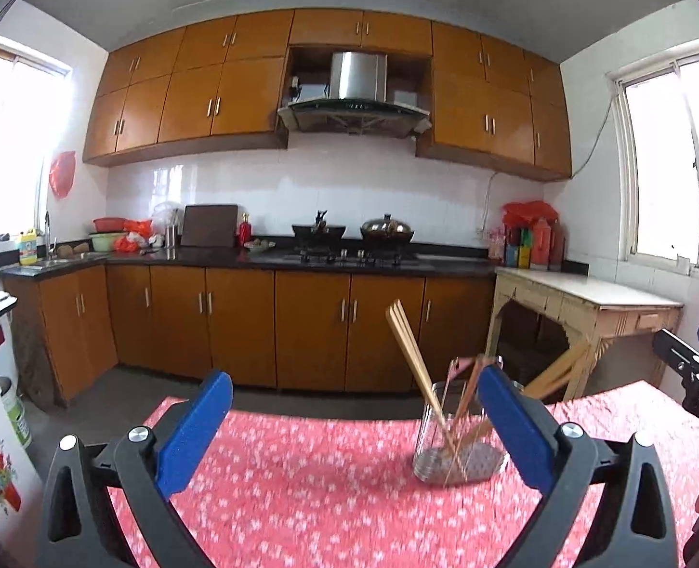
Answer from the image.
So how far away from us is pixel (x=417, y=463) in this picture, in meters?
0.354 m.

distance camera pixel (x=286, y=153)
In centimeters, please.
The camera is 182.4 cm from pixel (x=286, y=153).

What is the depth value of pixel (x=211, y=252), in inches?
That's 64.3 in.

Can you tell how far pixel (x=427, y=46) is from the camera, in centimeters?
That's 136.8 cm.

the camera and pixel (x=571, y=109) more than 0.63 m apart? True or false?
true

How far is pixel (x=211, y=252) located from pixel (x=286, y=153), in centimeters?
approx 81.2 cm

